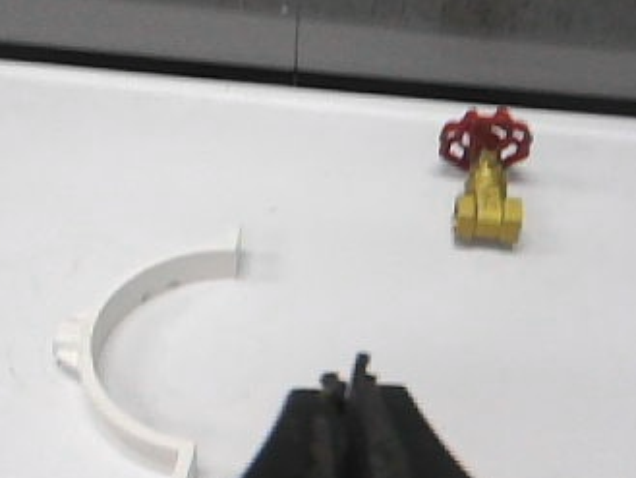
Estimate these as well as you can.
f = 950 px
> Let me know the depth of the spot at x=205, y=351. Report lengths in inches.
17.6
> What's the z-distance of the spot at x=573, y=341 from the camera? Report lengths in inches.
18.1
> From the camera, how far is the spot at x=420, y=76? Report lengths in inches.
23.5
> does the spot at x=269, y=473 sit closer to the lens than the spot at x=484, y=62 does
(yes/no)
yes
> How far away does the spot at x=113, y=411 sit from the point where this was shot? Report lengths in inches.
15.7
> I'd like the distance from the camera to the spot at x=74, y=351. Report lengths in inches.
17.1
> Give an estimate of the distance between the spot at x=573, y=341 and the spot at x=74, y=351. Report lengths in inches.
9.3
